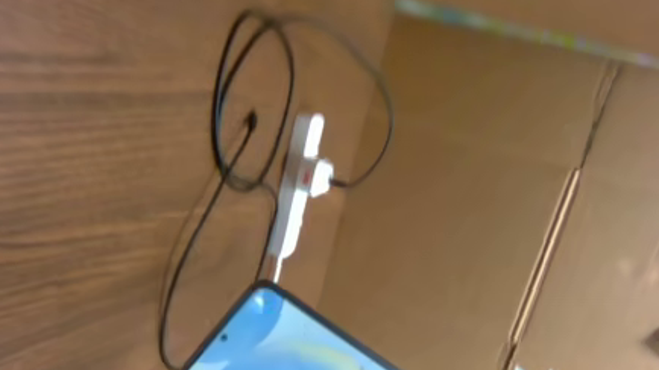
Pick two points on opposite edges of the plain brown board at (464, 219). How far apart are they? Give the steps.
True size ≈ 40.6 cm
Endpoints: (357, 188), (541, 242)
Size in the image = √((541 - 357)² + (242 - 188)²) = 192 px
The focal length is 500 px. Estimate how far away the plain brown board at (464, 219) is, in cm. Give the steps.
Depth = focal length × true size / size in the image = 500 × 40.6 / 192 = 105.7 cm
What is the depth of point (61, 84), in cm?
29.7
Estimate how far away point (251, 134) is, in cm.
56.0
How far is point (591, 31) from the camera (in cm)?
84.7
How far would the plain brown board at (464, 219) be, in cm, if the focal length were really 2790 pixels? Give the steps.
Depth = focal length × true size / size in the image = 2790 × 40.6 / 192 = 590.0 cm
